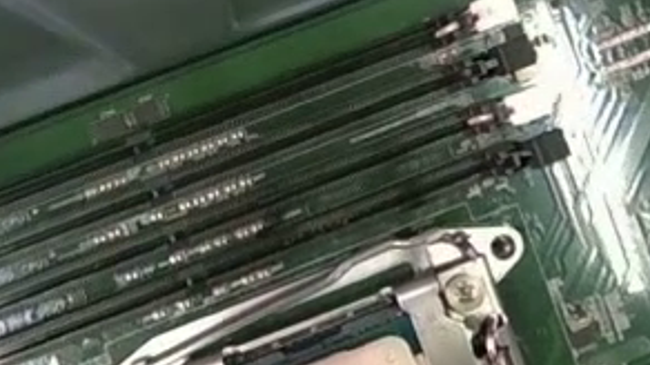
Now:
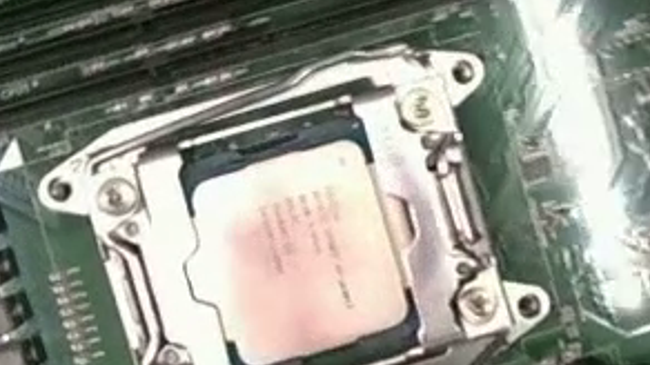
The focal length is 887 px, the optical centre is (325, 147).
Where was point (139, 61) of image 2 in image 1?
[173, 267]
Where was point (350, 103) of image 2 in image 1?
[393, 294]
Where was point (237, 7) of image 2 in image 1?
[268, 202]
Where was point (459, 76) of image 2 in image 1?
[499, 252]
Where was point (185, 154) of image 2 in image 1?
[229, 361]
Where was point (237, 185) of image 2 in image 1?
out of view
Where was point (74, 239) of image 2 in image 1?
out of view
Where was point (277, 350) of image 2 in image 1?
out of view
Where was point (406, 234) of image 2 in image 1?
out of view
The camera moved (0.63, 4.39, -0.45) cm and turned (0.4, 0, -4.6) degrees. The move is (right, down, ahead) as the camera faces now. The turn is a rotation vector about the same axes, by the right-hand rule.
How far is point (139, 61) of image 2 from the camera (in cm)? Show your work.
Match in image 1: (173, 267)
Lens distortion: small
With the camera's turn undone = (173, 267) rotated by (-0.4, 0, 4.6) degrees = (163, 261)
Parallax in y = 261 - 61 = 200 px
Pixels from centre = 261 - 147 = 114 px
Depth = (focal length × move down - pixels from centre × move ahead) / parallax = (887 × 4.39 - 114 × (-0.45)) / 200 = (3893.93 - (-51.3)) / 200 = 3945.23 / 200 = 19.7 cm
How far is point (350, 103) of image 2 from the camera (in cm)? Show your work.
Match in image 1: (393, 294)
Lens distortion: small
With the camera's turn undone = (393, 294) rotated by (-0.4, 0, 4.6) degrees = (381, 305)
Parallax in y = 305 - 103 = 202 px
Pixels from centre = 305 - 147 = 158 px
Depth = (focal length × move down - pixels from centre × move ahead) / parallax = (887 × 4.39 - 158 × (-0.45)) / 202 = (3893.93 - (-71.1)) / 202 = 3965.03 / 202 = 19.6 cm
